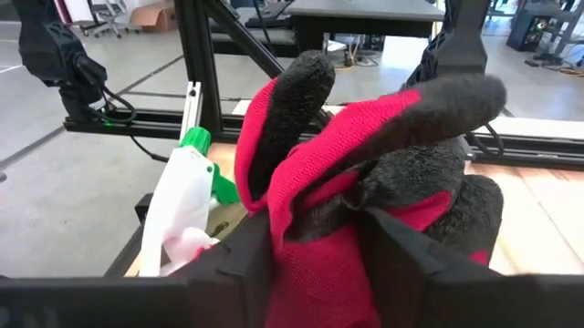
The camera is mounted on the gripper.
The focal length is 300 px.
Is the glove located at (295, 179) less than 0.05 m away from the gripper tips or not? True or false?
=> True
